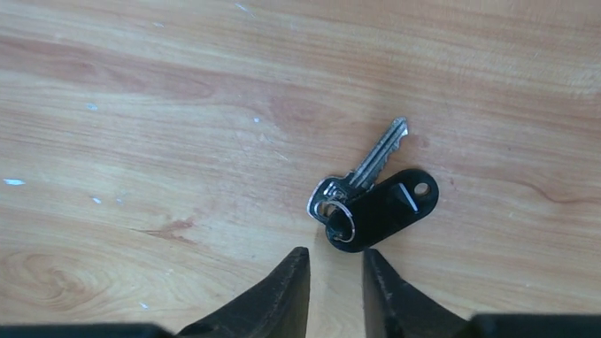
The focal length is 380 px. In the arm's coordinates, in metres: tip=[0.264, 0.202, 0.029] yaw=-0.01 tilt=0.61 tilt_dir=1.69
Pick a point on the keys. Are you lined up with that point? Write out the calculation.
Keys: pixel (368, 168)
Spot straight below the gripper: (326, 243)
Gap right in the image ≈ 0.018 m
Gap up in the image ≈ 0.032 m
Image right, in the arm's axes = (cos(yaw), sin(yaw)) = (cos(-0.01), sin(-0.01)) = (1.000, -0.010)
Image up, in the arm's axes = (-sin(yaw), cos(yaw)) = (0.010, 1.000)
Move = gap right * image right + gap up * image up = 0.018 * (1.000, -0.010) + 0.032 * (0.010, 1.000) = (0.018, 0.032) m
New position = tip + move = (0.264, 0.202) + (0.018, 0.032) = (0.282, 0.234) m
Length of the move = sqrt(0.018^2 + 0.032^2) = 0.037 m
Lined up (within 0.02 m)? 0.037 >= 0.02, so no
